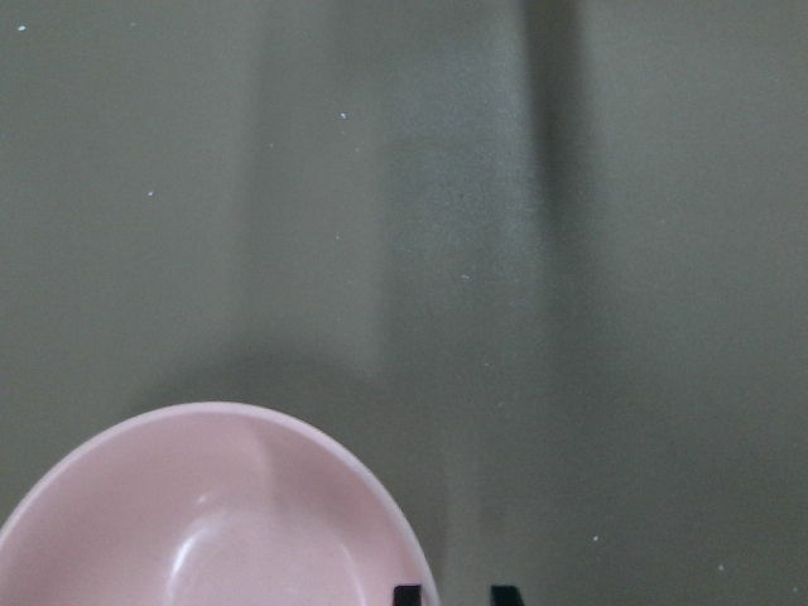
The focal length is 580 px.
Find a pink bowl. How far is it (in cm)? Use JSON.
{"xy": [211, 504], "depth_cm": 20.7}
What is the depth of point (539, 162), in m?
0.237
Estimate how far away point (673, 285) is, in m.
0.216
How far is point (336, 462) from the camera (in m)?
0.184
